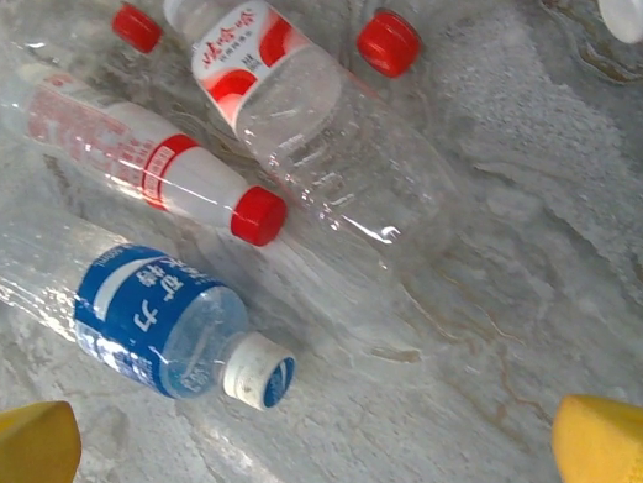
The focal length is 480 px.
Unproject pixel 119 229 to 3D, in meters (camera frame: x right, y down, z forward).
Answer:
(-0.137, -0.008, 0.322)

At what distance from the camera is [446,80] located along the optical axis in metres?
0.262

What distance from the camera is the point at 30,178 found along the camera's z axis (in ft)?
1.210

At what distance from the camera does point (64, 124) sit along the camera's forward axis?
28.2 centimetres

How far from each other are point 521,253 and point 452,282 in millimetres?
34

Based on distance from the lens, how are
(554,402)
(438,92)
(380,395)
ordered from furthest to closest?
(438,92) → (380,395) → (554,402)

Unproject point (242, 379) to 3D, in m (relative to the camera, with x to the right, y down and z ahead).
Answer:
(-0.035, 0.061, 0.212)

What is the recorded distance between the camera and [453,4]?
0.272 meters

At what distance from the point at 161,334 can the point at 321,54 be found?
151mm

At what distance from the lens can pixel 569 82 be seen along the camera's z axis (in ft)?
0.782

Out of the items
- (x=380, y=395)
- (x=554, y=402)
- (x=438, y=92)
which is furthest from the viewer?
(x=438, y=92)

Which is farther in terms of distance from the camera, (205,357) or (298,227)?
(298,227)

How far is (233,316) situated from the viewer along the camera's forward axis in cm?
23.9

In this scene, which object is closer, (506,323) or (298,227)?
(506,323)

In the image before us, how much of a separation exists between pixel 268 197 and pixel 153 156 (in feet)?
0.226

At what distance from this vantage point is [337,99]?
222 millimetres

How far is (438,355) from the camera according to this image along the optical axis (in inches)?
9.02

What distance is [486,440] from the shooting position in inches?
8.39

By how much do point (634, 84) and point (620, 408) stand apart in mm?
200

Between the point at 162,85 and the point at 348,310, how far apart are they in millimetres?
214

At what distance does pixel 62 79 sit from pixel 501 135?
10.47 inches

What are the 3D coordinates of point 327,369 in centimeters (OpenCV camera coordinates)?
(0.3, 6.6, 24.7)

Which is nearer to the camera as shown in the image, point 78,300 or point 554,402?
point 554,402
